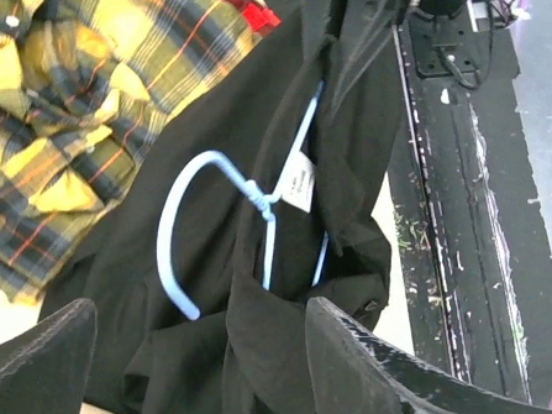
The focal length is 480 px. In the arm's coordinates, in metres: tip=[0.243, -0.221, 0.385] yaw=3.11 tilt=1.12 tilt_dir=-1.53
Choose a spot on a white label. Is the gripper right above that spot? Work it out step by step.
White label: at (299, 185)
Going straight down, the gripper lands at: (240, 338)
Offset right in the image ≈ 0.035 m
Offset up in the image ≈ 0.086 m
Image right, in the arm's axes = (cos(yaw), sin(yaw)) = (cos(3.11), sin(3.11)) = (-1.000, 0.032)
Image up, in the arm's axes = (-sin(yaw), cos(yaw)) = (-0.032, -1.000)
Move = offset right × image right + offset up × image up = 0.035 × (-1.000, 0.032) + 0.086 × (-0.032, -1.000) = (-0.038, -0.085) m
Target = tip + move = (0.243, -0.221) + (-0.038, -0.085) = (0.205, -0.306) m
Length of the move = √((-0.038)² + (-0.085)²) = 0.093 m
Lined up (within 0.02 m)? 0.093 ≥ 0.02, so no
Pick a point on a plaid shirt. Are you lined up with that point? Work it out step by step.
Plaid shirt: at (8, 68)
Going straight down, the gripper lands at: (240, 338)
Offset right in the image ≈ -0.235 m
Offset up in the image ≈ 0.265 m
Image right, in the arm's axes = (cos(yaw), sin(yaw)) = (cos(3.11), sin(3.11)) = (-1.000, 0.032)
Image up, in the arm's axes = (-sin(yaw), cos(yaw)) = (-0.032, -1.000)
Move = offset right × image right + offset up × image up = -0.235 × (-1.000, 0.032) + 0.265 × (-0.032, -1.000) = (0.227, -0.273) m
Target = tip + move = (0.243, -0.221) + (0.227, -0.273) = (0.470, -0.494) m
Length of the move = √(0.227² + (-0.273)²) = 0.355 m
Lined up (within 0.02 m)? 0.355 ≥ 0.02, so no
